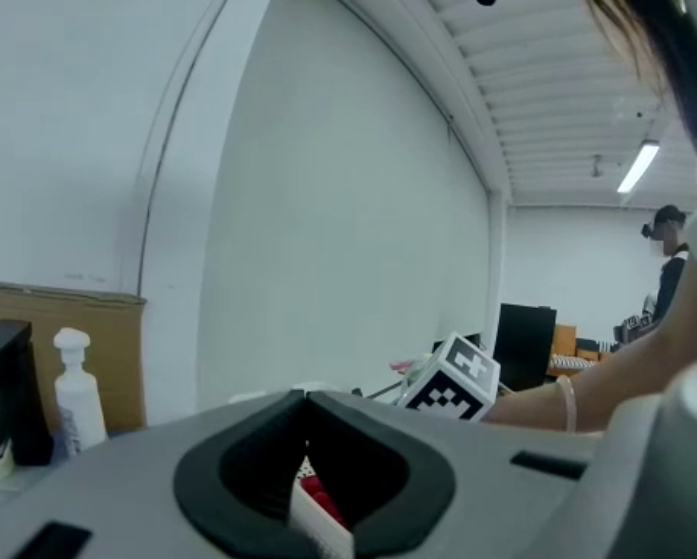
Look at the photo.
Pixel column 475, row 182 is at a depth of 271.4 cm.
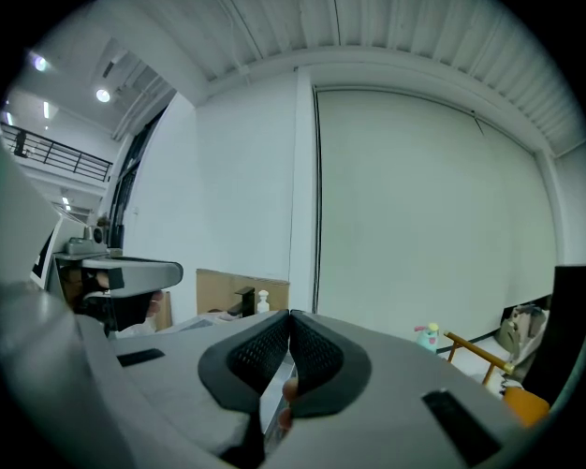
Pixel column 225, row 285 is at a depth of 69.3 cm.
